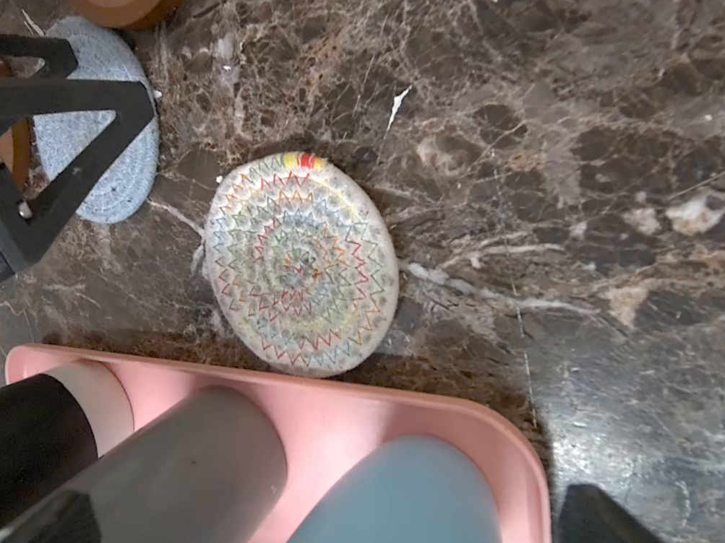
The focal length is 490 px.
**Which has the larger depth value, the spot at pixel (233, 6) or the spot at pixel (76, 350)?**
The spot at pixel (76, 350).

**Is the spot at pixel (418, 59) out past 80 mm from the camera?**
Yes.

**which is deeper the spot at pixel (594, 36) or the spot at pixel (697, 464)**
The spot at pixel (697, 464).

